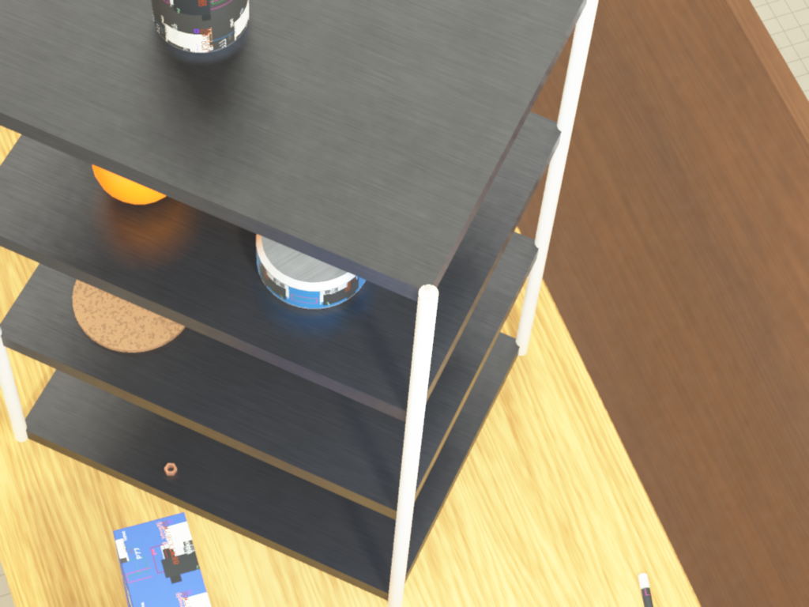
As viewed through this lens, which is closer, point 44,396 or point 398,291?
point 398,291

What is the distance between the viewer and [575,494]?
1.85m

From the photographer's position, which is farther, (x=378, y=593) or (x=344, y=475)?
(x=378, y=593)

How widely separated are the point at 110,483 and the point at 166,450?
59 mm

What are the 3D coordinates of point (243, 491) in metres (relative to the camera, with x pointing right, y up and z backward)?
(-0.143, -0.167, -1.823)

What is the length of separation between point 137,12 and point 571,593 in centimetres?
68.5

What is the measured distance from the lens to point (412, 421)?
4.820 ft

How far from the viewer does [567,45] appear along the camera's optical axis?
2213mm

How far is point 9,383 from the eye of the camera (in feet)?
5.77

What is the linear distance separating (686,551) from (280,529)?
0.70 m

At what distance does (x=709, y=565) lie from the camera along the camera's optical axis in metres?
2.29

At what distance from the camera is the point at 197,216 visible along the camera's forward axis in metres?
1.55

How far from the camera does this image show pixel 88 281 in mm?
1530

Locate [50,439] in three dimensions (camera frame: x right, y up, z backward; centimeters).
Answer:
(-31.8, -12.2, -184.0)

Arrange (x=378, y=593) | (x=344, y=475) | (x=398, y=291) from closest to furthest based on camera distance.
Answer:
1. (x=398, y=291)
2. (x=344, y=475)
3. (x=378, y=593)

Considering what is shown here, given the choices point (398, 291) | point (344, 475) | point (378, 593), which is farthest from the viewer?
point (378, 593)

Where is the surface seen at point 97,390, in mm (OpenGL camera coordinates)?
(-279, -79, -1867)

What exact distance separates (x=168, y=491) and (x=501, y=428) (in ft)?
1.01

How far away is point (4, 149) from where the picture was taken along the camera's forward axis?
2011mm

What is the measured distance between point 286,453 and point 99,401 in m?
0.28

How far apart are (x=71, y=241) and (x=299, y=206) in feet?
0.85

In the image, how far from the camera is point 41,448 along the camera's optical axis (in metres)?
1.85
